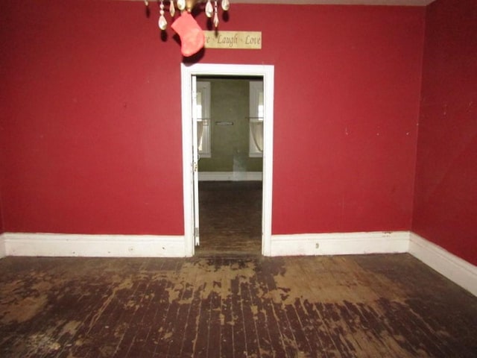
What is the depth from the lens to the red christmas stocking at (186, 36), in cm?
220.1
